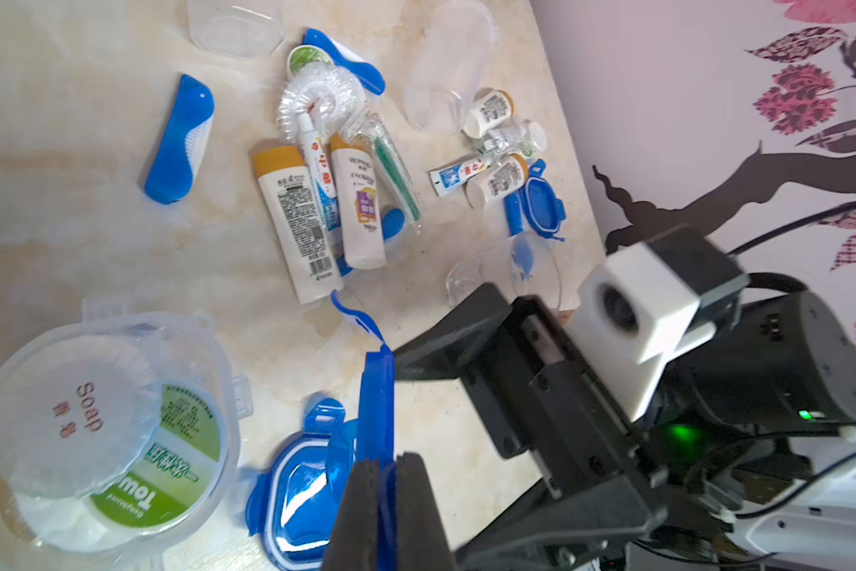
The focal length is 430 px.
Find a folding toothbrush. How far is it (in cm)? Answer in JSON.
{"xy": [180, 141], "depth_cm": 31.1}
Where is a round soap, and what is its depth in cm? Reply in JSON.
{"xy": [75, 412], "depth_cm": 12.9}
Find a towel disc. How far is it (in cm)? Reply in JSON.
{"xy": [166, 472], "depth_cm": 14.4}
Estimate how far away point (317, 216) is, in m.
0.350
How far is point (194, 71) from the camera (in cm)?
34.0
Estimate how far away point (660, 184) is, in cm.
73.0
